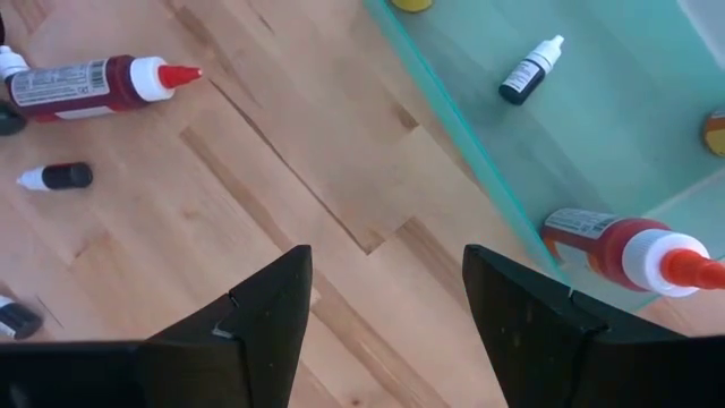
- How far to the side of the end effector does the larger red bottle located at (109,85) lie?
1: 6.8 inches to the left 2: 6.8 inches to the right
- 1: 6.8 inches to the left
- does the teal tray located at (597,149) fall within 5 inches of gripper tips
1: Yes 2: No
- 2: No
- to reach the small dark bottle located at (535,67) the gripper should move how much each direction in its frame
1: 3.8 inches to the right; 2.2 inches up; 5.8 inches forward 2: 3.8 inches to the left; 2.2 inches down; 5.8 inches forward 3: 3.8 inches to the right; 2.2 inches down; 5.8 inches forward 4: 3.8 inches to the left; 2.2 inches up; 5.8 inches forward
- 1: 3.8 inches to the right; 2.2 inches up; 5.8 inches forward
- Project the fingertip-to-larger red bottle located at (109,85) vector onto the approach axis: how long is it?
1: 2.8 inches 2: 4.1 inches 3: 5.9 inches 4: 8.5 inches
- 3: 5.9 inches
- Find how much the larger red bottle located at (109,85) is above or below the end effector axis, per the wrist camera.
1: 1.7 inches down 2: 1.7 inches up
- 2: 1.7 inches up
